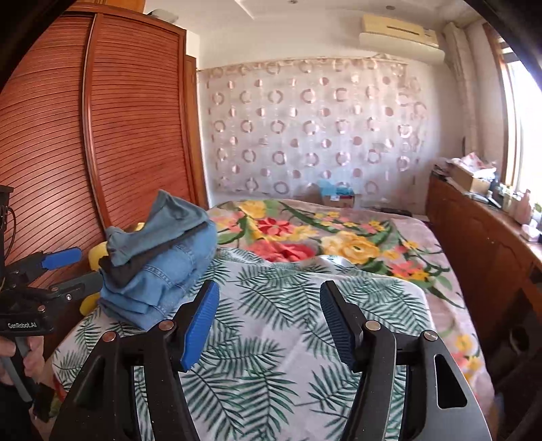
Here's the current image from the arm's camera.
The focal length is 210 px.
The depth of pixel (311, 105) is 5.4 feet.
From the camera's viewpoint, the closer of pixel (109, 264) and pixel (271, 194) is pixel (109, 264).
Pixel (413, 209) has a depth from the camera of 5.6 feet.
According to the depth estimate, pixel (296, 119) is 5.7 feet from the camera.
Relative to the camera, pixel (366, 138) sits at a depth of 5.4 feet.
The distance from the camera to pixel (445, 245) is 4.1 feet.
